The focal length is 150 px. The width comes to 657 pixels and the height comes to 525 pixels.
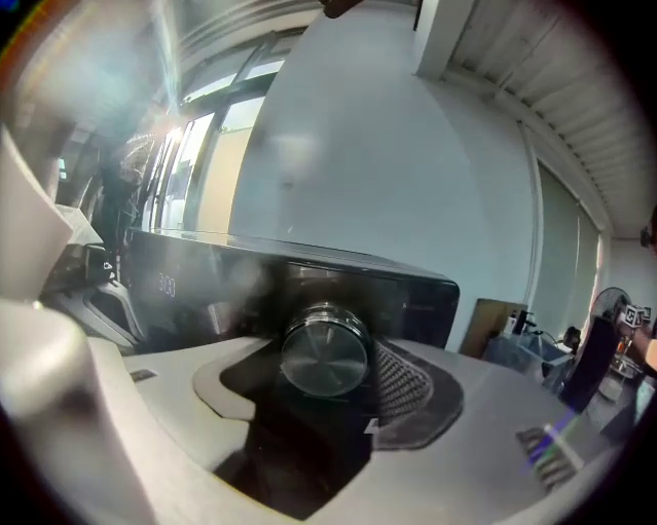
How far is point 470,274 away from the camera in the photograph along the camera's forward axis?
79.4 centimetres

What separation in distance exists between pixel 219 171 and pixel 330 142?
3.880 ft

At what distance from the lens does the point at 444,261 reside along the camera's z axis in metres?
0.805

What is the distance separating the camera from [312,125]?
2.583ft

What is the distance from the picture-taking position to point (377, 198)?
80.6cm

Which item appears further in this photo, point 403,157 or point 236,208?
point 236,208

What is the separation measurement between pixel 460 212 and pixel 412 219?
13.42 inches

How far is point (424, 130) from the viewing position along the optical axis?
71.9 centimetres

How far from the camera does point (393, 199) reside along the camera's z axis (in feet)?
2.616

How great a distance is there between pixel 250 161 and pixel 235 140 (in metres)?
0.765

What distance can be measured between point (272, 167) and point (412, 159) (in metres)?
0.854

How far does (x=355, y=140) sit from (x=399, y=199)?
1.471 ft

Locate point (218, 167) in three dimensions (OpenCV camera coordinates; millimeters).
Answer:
(-1101, -940, 1211)

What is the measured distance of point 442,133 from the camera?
704mm

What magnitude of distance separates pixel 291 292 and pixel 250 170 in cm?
107.6

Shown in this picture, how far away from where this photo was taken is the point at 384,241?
82.9 centimetres

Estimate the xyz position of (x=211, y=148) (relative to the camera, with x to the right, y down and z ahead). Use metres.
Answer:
(-1.278, -1.234, 1.208)

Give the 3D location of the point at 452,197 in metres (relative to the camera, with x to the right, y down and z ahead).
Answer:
(0.761, -0.392, 0.756)

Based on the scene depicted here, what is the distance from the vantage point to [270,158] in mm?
837
